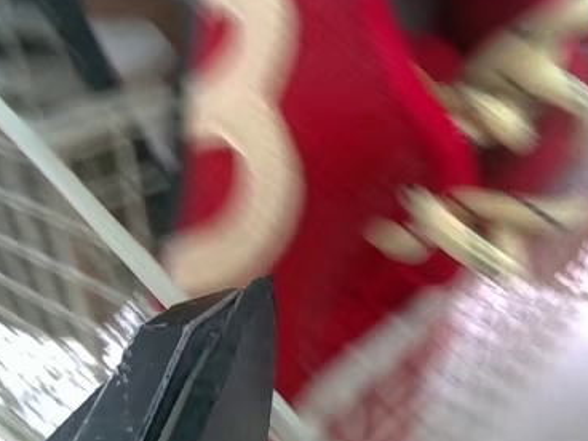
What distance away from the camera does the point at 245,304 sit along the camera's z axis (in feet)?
0.28

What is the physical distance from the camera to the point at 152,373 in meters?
0.07

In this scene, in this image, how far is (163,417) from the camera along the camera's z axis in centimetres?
6.4

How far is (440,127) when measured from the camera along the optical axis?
3.72 inches

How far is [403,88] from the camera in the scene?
0.09 m

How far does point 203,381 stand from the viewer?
0.07 m

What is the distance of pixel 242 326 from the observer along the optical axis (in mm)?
80

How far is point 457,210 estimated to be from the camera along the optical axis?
0.10 m
